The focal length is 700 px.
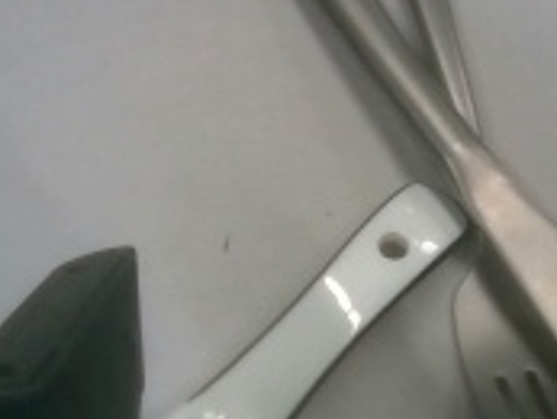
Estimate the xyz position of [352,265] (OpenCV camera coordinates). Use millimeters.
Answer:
(15, 11, 137)

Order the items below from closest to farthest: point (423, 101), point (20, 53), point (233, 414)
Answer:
point (233, 414)
point (423, 101)
point (20, 53)

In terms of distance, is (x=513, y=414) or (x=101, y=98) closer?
(x=513, y=414)

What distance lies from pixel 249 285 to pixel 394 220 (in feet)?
0.112

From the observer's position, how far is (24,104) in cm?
17.5

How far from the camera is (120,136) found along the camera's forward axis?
0.169 m

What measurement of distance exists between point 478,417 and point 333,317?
0.116 feet

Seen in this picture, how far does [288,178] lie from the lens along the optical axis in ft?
0.524

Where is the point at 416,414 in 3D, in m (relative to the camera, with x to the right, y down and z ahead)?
(0.028, 0.041, 0.137)

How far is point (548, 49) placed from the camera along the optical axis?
16.5 centimetres

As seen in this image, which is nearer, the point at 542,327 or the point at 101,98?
the point at 542,327

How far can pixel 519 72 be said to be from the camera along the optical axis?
16.4 cm

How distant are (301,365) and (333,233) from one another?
0.035 m

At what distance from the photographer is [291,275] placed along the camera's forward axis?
15.1cm

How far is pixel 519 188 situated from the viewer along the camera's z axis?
14.3 cm

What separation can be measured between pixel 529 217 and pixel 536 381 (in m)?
0.032

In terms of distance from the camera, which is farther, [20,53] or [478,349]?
[20,53]

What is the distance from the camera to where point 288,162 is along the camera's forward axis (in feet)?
0.529

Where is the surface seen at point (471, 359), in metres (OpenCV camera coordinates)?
(0.039, 0.030, 0.137)

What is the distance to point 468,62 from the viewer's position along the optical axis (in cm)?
16.6

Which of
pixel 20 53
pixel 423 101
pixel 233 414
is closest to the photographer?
pixel 233 414

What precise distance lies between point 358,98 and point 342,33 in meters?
0.018

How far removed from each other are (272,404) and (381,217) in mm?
44
